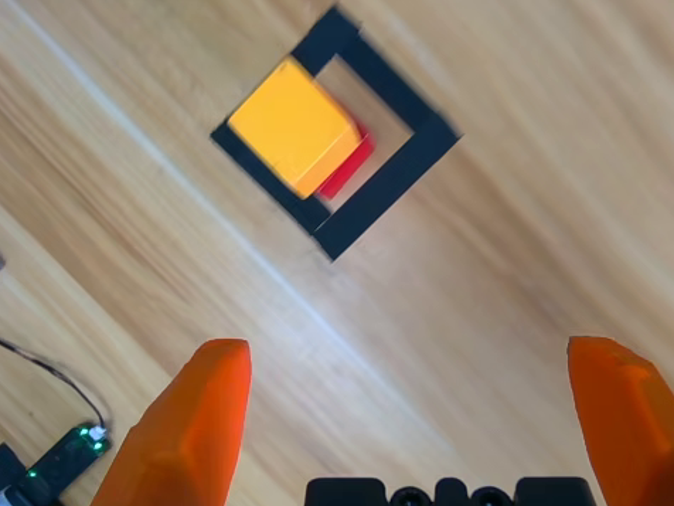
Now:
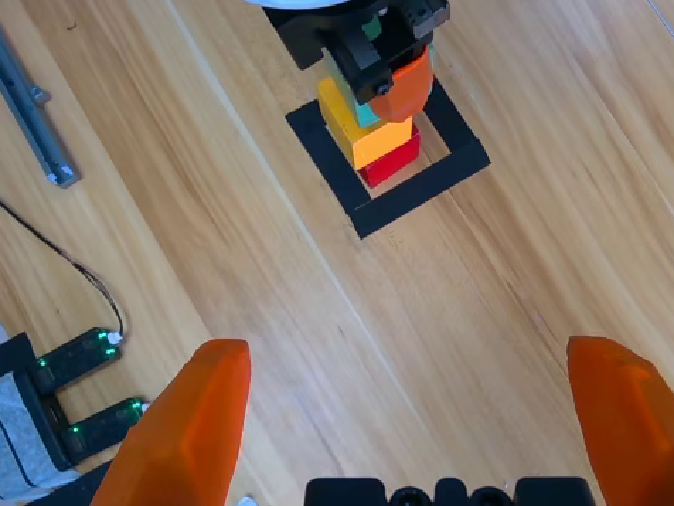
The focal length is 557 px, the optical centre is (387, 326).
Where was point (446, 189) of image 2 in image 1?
[417, 179]
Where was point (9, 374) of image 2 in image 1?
[1, 495]
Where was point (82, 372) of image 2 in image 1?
[78, 473]
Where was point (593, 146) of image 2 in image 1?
[580, 87]
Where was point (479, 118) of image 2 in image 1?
[436, 83]
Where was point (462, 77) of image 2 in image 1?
[405, 35]
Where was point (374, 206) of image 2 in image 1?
[338, 219]
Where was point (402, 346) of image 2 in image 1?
[406, 370]
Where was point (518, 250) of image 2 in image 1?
[513, 233]
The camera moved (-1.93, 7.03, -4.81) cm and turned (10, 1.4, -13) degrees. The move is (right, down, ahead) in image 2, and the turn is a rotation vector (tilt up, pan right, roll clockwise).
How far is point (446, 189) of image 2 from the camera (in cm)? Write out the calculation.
Match in image 1: (417, 179)
Lens distortion: small
With the camera's turn undone = (417, 179) rotated by (-10, -1.4, 13) degrees = (423, 287)
Parallax in y = 287 − 189 = 98 px
Pixels from centre = 287 − 326 = -39 px
Depth = (focal length × move down − pixels from centre × move ahead) ÷ parallax = (557 × 7.03 − (-39) × (-4.81)) ÷ 98 = (3915.71 − 187.59) ÷ 98 = 3728.12 ÷ 98 = 38.0 cm
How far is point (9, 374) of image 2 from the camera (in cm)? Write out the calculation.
Match in image 1: (1, 495)
Lens distortion: small
With the camera's turn undone = (1, 495) rotated by (-10, -1.4, 13) degrees = (-85, 508)
Parallax in y = 508 − 374 = 134 px
Pixels from centre = 508 − 326 = 182 px
Depth = (focal length × move down − pixels from centre × move ahead) ÷ parallax = (557 × 7.03 − 182 × (-4.81)) ÷ 134 = (3915.71 − (-875.42)) ÷ 134 = 4791.13 ÷ 134 = 35.8 cm
